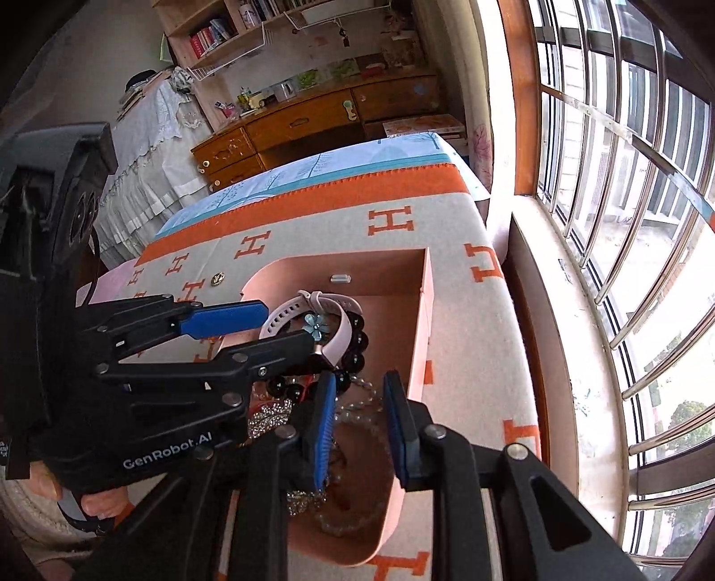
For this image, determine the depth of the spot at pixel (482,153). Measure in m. About 0.55 m.
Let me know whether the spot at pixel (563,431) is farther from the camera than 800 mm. nope
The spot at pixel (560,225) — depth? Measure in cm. Depth: 62 cm.
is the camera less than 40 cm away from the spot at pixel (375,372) yep
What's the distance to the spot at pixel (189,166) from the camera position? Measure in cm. I'd say 111 cm.
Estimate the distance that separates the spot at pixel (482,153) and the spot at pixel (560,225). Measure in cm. Around 33 cm, point to point.
